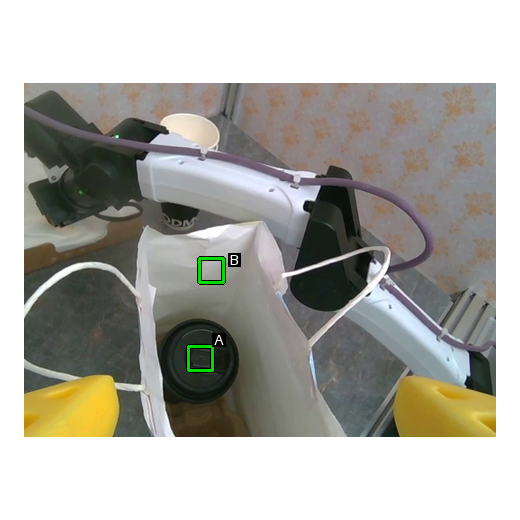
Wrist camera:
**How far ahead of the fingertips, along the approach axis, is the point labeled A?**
23 cm

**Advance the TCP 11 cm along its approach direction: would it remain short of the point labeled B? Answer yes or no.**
Yes

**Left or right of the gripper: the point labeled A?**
Left

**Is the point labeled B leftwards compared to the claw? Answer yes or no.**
Yes

